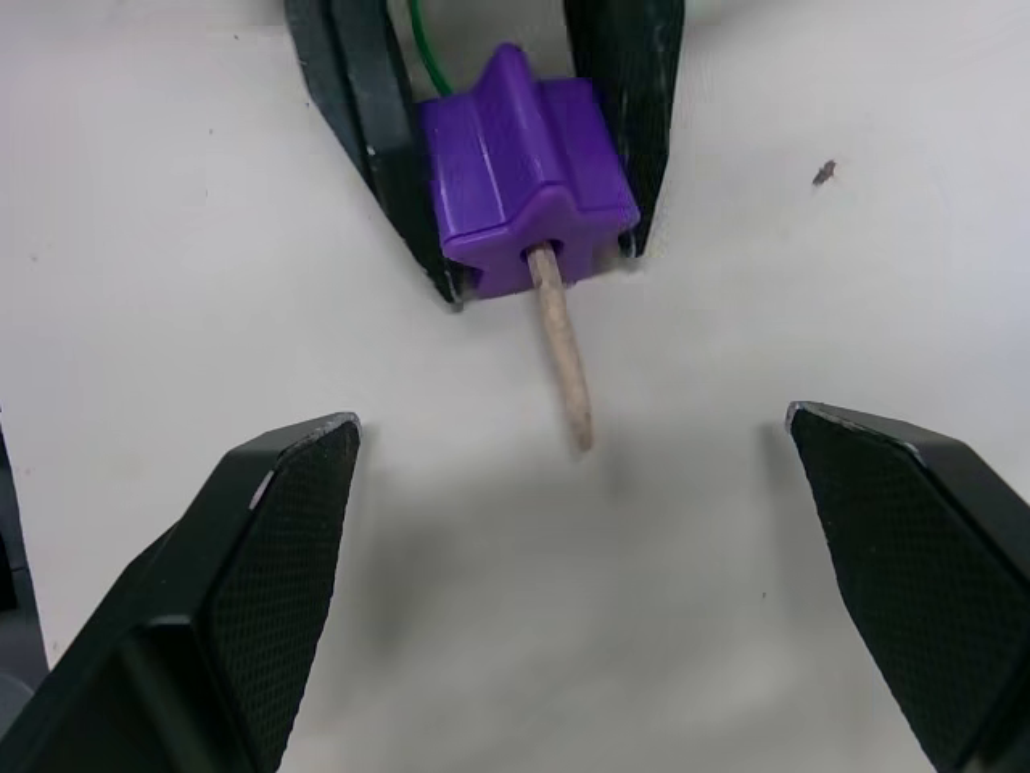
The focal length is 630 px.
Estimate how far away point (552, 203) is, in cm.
9.4
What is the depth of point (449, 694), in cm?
10.1
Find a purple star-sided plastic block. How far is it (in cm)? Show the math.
Pixel: (520, 173)
Edges: (434, 202), (609, 137)
Apparent size = sqrt((609 - 434)**2 + (202 - 137)**2) = 187 px
Actual size ~ 3.1 cm
Depth = focal length * actual size / apparent size = 630 * 3.1 / 187 = 10.4 cm
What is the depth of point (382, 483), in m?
0.109
